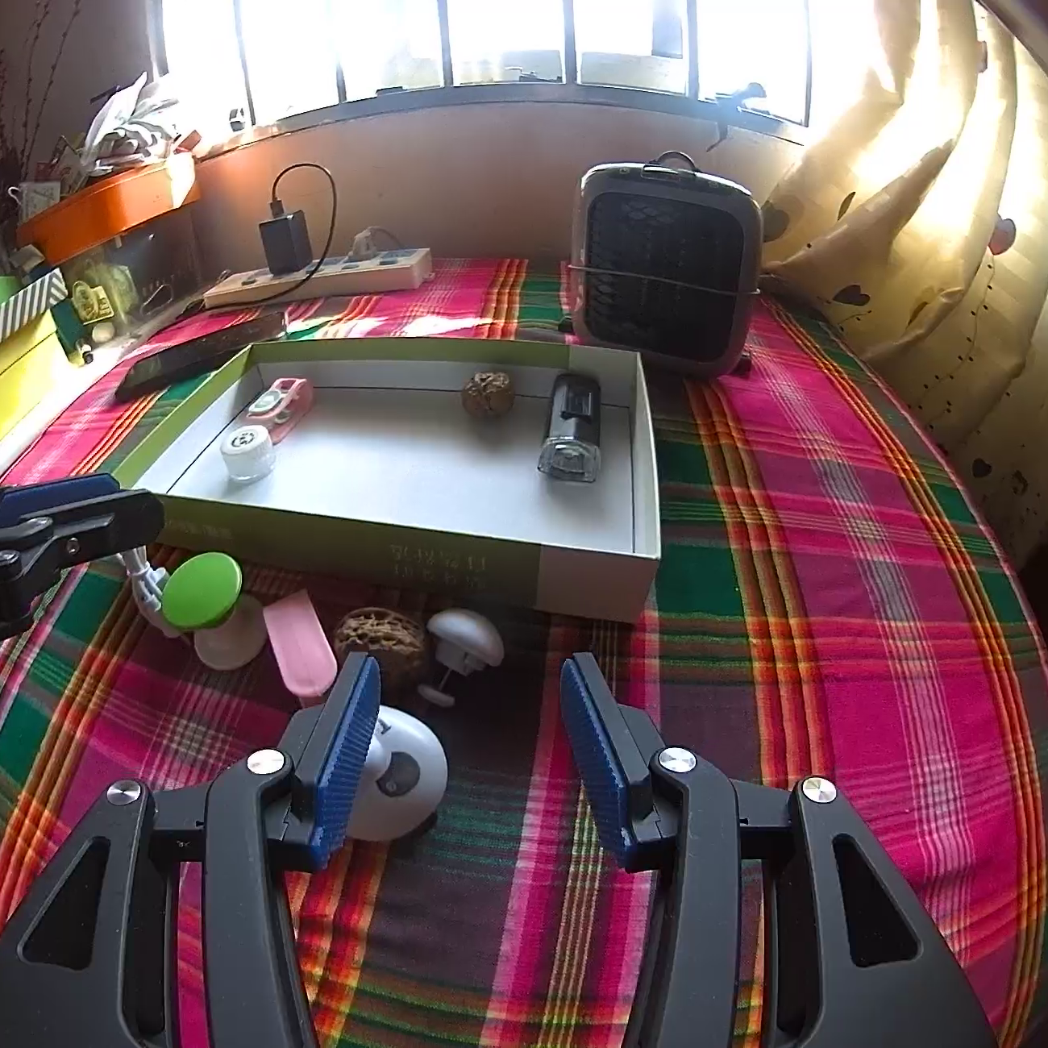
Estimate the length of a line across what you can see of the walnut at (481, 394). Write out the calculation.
Actual size ≈ 2.7 cm
Opposite edges: (461, 394), (513, 394)
Size in pixels = 513 - 461 = 52 px
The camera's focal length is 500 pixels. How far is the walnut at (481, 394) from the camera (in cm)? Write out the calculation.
Distance from the camera = focal length × actual size / size in pixels = 500 × 2.7 / 52 = 26.0 cm
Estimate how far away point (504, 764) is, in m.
0.139
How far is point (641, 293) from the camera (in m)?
0.258
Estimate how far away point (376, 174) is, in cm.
48.1
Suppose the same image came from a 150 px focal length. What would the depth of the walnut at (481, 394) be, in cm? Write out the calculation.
Distance from the camera = focal length × actual size / size in pixels = 150 × 2.7 / 52 = 7.8 cm
